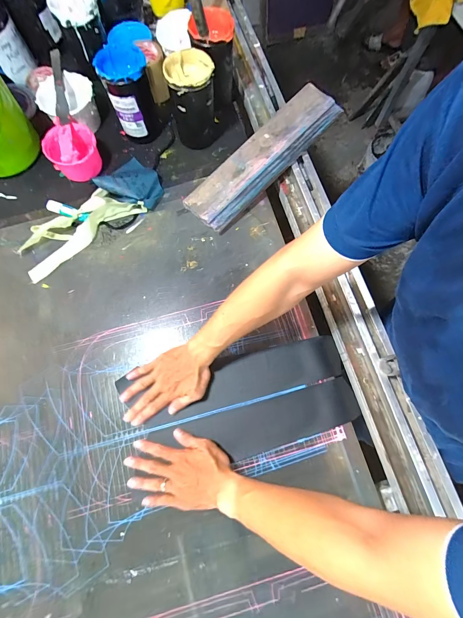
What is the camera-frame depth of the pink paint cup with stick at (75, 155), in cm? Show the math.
Opposite edges: (42, 151), (99, 151)
Real size parallel to the image plane ≈ 13.5 cm
Size in pixels = 99 - 42 = 57 px
Focal length ≈ 290 px
Distance from the camera = focal length × real size / size in pixels = 290 × 13.5 / 57 = 68.7 cm
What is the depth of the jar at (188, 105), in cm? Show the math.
Opposite edges: (184, 49), (206, 147)
Real size parallel to the image plane ≈ 22.6 cm
Size in pixels = √((206 - 184)² + (147 - 49)²) = 100 px
Distance from the camera = focal length × real size / size in pixels = 290 × 22.6 / 100 = 65.5 cm
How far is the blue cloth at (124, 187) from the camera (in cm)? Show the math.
Opposite edges: (99, 175), (154, 209)
Real size parallel to the image plane ≈ 14.9 cm
Size in pixels = √((154 - 99)² + (209 - 175)²) = 65 px
Distance from the camera = focal length × real size / size in pixels = 290 × 14.9 / 65 = 66.5 cm
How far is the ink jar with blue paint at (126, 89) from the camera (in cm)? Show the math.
Opposite edges: (125, 21), (134, 140)
Real size parallel to the image plane ≈ 27.0 cm
Size in pixels = √((134 - 125)² + (140 - 21)²) = 119 px
Distance from the camera = focal length × real size / size in pixels = 290 × 27.0 / 119 = 65.8 cm
